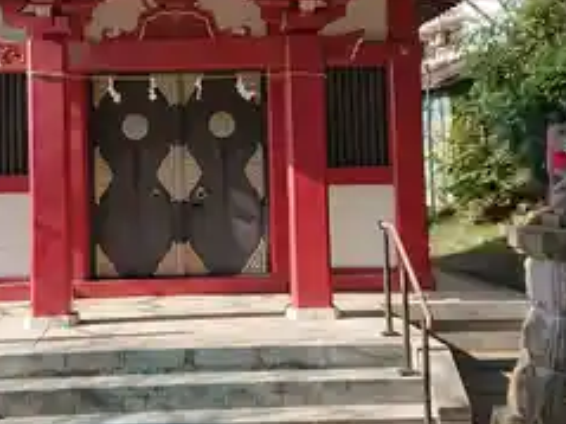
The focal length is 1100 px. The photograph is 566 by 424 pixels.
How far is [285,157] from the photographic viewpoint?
8924 millimetres

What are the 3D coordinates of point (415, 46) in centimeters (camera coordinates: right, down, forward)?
(105, -132, 877)

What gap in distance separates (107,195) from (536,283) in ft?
13.0

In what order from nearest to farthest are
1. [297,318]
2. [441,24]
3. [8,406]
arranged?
1. [8,406]
2. [297,318]
3. [441,24]

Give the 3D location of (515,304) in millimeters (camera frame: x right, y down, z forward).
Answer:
(1640, 644, 8048)

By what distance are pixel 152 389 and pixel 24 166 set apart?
2.72 metres

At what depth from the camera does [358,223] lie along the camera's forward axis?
29.2 feet

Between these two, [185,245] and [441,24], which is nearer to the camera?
[185,245]

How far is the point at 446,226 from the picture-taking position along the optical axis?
53.7 ft

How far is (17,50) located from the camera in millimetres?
8379

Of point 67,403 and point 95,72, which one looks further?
point 95,72

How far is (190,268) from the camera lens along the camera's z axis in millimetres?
9102

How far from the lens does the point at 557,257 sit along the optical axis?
603 cm

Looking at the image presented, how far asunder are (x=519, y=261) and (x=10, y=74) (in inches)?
286

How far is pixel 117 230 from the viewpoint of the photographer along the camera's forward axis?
29.6 ft

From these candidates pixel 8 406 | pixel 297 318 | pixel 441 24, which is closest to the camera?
pixel 8 406

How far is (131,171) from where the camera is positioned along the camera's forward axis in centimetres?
901

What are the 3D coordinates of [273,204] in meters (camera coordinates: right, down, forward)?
(-0.08, -0.06, 9.01)

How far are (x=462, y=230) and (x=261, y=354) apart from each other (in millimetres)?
9156

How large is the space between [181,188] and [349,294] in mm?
1608

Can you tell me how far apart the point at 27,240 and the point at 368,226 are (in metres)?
2.73

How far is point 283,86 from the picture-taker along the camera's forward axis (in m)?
8.63

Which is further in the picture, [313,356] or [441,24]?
[441,24]
